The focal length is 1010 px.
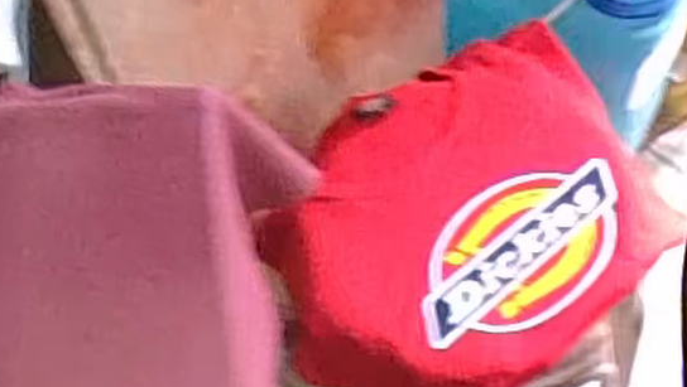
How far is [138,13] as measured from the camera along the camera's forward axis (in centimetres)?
76.0

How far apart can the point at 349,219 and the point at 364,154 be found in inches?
2.91

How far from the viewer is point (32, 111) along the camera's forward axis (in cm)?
51.0

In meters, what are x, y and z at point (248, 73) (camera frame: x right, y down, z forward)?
(-0.086, -0.108, 0.923)

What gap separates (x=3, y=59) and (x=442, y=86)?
56.4 cm

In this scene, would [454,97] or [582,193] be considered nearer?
[582,193]

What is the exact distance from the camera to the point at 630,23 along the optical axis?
109.6cm

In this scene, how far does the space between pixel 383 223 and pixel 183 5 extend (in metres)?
0.270

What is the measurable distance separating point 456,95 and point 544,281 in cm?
23.2

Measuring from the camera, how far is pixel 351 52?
1079 mm

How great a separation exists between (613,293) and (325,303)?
250mm

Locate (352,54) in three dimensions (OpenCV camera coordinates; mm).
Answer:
(11, -148, 1082)

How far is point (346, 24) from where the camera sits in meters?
1.034

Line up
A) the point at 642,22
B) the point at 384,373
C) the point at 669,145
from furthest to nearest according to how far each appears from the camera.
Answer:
the point at 669,145
the point at 642,22
the point at 384,373

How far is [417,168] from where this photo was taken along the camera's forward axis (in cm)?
96.3

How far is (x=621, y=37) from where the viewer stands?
110.2 centimetres

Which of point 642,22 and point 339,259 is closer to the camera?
point 339,259

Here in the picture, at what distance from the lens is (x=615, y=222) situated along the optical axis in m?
0.904

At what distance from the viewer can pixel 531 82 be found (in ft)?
3.469

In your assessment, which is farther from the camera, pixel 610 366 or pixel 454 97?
pixel 454 97

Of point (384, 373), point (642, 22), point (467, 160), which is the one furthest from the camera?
point (642, 22)

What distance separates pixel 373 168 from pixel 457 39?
1.163ft

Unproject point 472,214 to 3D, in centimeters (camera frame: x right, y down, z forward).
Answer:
(11.9, 2.0, 92.2)
